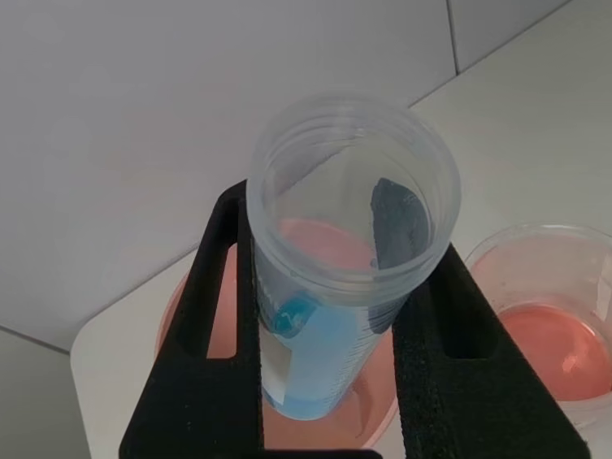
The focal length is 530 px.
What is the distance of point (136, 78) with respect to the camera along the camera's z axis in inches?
11.33

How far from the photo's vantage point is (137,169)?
33.7cm

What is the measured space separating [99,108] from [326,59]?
0.15 m

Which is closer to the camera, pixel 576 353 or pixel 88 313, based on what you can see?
pixel 576 353

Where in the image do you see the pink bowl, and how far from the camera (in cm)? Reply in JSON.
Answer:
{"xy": [369, 424], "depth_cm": 29.7}

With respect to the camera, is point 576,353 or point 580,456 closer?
point 580,456

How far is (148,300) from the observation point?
423 millimetres

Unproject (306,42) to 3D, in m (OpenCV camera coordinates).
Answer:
(0.000, -0.118, 0.329)

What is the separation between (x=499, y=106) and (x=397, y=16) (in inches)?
4.41

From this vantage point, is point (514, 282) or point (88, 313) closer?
point (514, 282)

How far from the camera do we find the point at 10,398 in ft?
1.50

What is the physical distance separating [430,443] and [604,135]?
35.6 centimetres

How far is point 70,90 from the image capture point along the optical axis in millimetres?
273

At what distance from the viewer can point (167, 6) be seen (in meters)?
0.27

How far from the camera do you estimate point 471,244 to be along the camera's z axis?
14.29 inches

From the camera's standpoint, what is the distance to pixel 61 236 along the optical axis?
34.6 cm

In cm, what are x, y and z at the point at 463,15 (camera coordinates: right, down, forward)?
(11.3, -15.5, 38.1)

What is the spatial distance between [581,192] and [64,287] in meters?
0.37
